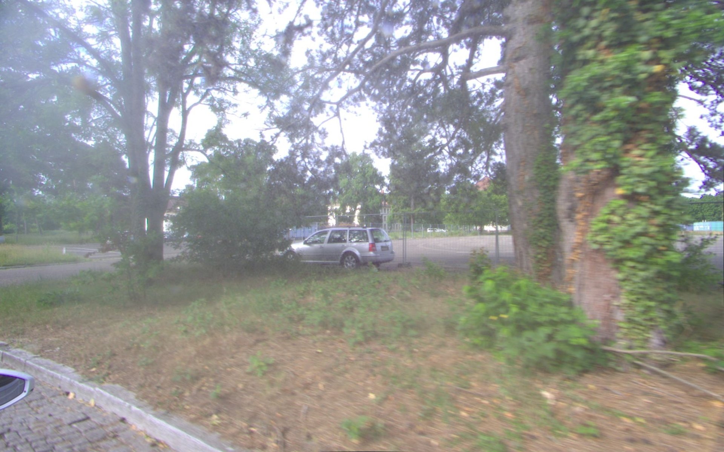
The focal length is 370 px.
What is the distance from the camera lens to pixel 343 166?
34.2ft

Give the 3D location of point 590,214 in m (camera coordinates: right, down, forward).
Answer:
(1.88, -0.14, 3.06)

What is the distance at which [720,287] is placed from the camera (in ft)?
25.1

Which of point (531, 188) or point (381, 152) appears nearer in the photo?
point (531, 188)

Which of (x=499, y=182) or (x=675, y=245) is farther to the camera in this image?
(x=499, y=182)

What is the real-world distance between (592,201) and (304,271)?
8.32 m

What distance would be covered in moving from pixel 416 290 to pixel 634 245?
446 cm

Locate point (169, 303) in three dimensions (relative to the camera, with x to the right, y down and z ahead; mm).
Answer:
(-3585, 1264, 6871)

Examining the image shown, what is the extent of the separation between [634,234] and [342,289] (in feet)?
16.4

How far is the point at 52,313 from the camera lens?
232 inches

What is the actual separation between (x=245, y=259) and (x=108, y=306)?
4.03 m

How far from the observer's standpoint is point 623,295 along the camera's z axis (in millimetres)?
2876

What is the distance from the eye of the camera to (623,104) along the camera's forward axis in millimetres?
2612

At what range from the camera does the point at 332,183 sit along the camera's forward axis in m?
10.9

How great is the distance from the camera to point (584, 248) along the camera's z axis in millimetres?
3107

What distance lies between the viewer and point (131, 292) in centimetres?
696

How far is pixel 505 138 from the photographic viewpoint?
593 cm

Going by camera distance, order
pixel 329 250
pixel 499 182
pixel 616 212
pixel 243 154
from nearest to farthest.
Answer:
pixel 616 212 → pixel 243 154 → pixel 499 182 → pixel 329 250

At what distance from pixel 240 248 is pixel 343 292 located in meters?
4.76

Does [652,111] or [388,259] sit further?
[388,259]

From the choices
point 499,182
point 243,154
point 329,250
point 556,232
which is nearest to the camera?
point 556,232

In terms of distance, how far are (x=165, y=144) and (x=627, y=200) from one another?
1024 cm

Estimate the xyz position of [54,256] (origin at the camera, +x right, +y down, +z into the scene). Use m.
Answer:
(-14.80, 1.09, 17.77)
